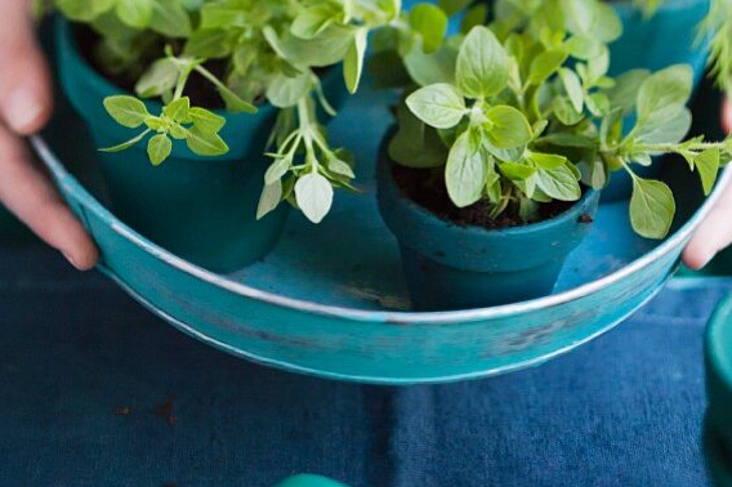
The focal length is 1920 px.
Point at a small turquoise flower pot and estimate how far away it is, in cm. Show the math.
Pixel: (181, 182)
Endpoints: (56, 54), (269, 250)
Apparent size = √((269 − 56)² + (250 − 54)²) = 289 px
Actual size ≈ 9.9 cm
Distance from the camera = focal length × actual size / apparent size = 1920 × 9.9 / 289 = 65.8 cm
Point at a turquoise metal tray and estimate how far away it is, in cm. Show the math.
Pixel: (365, 285)
Endpoints: (105, 263), (648, 296)
Apparent size = √((648 − 105)² + (296 − 263)²) = 544 px
Actual size ≈ 17.8 cm
Distance from the camera = focal length × actual size / apparent size = 1920 × 17.8 / 544 = 62.8 cm
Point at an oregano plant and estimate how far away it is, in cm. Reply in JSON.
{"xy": [562, 111], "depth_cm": 61.9}
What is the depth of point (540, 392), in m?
0.680
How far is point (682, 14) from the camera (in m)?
0.721
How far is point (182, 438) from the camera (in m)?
0.658
